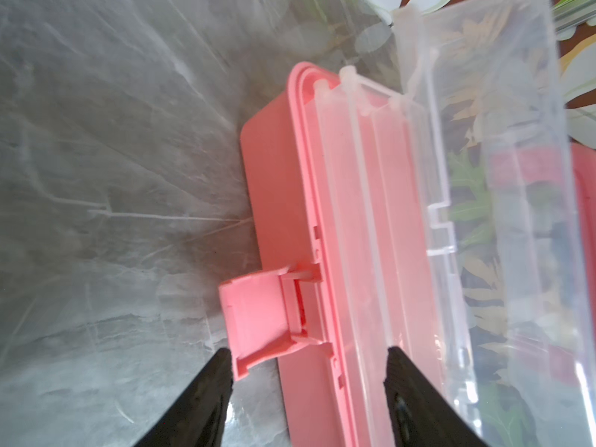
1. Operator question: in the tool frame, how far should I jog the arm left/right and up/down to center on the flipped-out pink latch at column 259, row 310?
2.8 centimetres left, 2.1 centimetres down
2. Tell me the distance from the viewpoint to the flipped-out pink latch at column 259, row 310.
about 14.5 centimetres
